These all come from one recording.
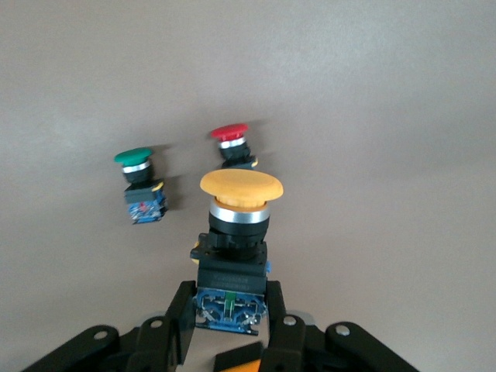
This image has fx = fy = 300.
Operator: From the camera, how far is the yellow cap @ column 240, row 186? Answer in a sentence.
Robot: I'd estimate 135 millimeters.
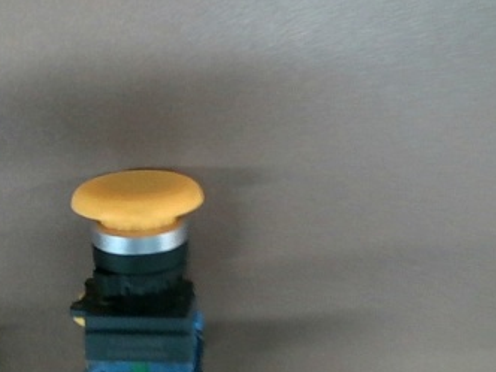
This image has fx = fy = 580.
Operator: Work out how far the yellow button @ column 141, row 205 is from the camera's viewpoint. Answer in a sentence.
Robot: The camera is 164 millimeters from the yellow button @ column 141, row 205.
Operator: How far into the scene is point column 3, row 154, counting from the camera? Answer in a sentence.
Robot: The depth is 187 millimeters.
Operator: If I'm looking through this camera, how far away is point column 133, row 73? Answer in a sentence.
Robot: Its depth is about 183 millimeters.
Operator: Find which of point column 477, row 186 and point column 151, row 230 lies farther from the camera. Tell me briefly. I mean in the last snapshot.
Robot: Point column 477, row 186, by depth.
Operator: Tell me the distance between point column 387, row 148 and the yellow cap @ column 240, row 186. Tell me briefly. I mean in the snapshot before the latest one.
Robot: approx 249 millimeters
